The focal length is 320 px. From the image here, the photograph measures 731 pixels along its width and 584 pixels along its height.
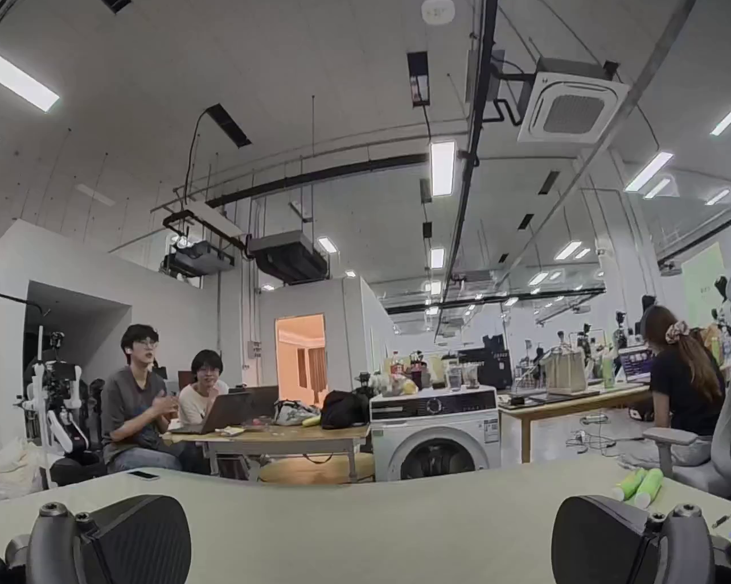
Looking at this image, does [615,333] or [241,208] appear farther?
[241,208]

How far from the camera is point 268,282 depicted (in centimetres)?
715.8

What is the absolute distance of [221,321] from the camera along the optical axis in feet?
20.361

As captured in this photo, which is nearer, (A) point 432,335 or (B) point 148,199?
(B) point 148,199

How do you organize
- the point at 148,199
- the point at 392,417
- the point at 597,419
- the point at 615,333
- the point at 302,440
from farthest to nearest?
the point at 148,199 → the point at 615,333 → the point at 597,419 → the point at 392,417 → the point at 302,440

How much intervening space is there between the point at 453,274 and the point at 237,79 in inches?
272.96

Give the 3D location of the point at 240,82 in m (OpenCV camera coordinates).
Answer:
(-1.839, -3.208, 4.047)

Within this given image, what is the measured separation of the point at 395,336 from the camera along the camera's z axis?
8398mm

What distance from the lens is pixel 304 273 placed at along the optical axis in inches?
254.73

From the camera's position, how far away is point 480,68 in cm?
254.7

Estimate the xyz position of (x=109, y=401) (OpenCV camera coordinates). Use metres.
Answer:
(-1.342, 0.509, 1.268)

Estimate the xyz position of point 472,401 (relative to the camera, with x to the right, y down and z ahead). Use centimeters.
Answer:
(47.4, 47.3, 131.9)

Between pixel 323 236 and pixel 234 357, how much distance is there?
4.196 metres

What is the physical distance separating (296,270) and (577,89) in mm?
5430

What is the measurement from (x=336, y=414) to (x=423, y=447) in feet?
1.399

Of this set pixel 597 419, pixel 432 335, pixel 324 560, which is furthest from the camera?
pixel 432 335

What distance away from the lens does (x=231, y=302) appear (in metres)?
6.319

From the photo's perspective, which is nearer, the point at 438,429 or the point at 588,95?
the point at 438,429

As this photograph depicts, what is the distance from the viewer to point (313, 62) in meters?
3.945

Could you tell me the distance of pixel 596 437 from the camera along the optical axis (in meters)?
2.615

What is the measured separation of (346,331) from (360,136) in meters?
3.792

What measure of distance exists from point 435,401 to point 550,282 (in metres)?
8.235

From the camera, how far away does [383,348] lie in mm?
7868
